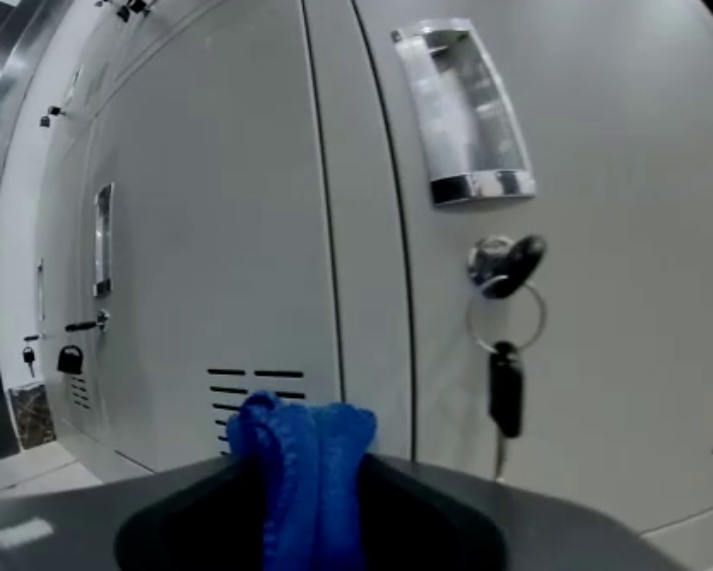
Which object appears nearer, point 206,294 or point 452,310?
point 452,310

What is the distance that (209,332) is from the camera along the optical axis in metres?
0.13

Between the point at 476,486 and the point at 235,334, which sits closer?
the point at 476,486

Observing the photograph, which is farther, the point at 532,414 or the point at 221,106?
the point at 221,106

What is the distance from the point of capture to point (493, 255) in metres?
0.10

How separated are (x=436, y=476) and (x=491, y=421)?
0.04m

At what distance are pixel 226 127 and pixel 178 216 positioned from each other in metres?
0.06

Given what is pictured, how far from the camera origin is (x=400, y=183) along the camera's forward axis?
0.352ft

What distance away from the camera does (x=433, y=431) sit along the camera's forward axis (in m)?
0.10

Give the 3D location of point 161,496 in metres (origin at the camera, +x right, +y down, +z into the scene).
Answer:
(-0.047, 0.052, 0.039)

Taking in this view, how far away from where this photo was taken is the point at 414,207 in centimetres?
10.5

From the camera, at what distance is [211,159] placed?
137 millimetres

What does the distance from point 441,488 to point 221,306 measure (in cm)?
12.9

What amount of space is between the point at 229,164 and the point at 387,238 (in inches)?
3.93

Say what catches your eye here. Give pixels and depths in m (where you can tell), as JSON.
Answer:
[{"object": "door", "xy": [614, 154]}, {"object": "cloth", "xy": [305, 496], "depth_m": 0.068}, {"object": "recessed handle", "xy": [462, 111], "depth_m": 0.102}, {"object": "key", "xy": [505, 387], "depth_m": 0.070}]

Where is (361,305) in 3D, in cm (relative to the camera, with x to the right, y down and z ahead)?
(0.2, 0.8, 10.8)

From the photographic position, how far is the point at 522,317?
0.09m

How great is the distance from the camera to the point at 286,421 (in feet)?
0.26
